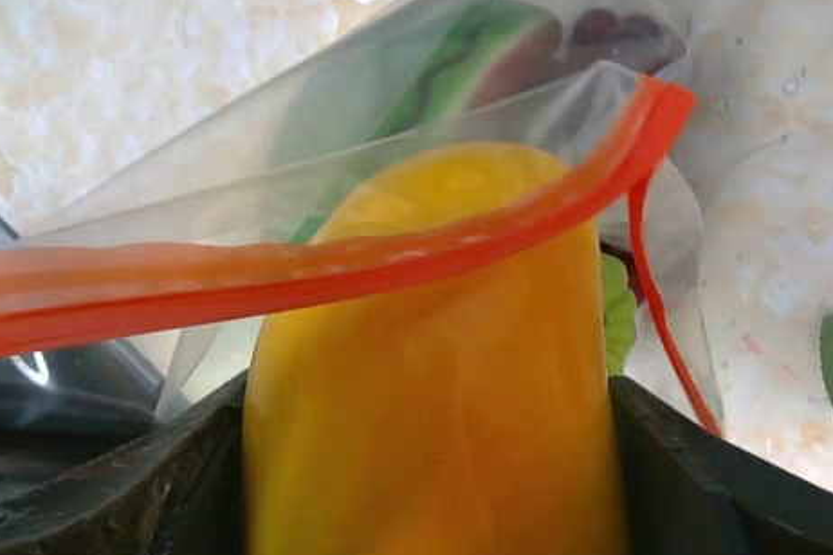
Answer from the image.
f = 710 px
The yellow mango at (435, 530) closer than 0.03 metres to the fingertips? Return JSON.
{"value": false}
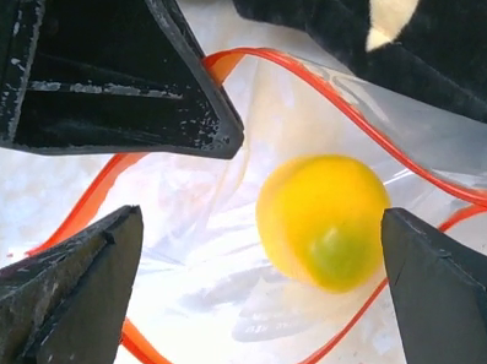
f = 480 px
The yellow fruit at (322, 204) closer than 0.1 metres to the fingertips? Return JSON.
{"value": true}
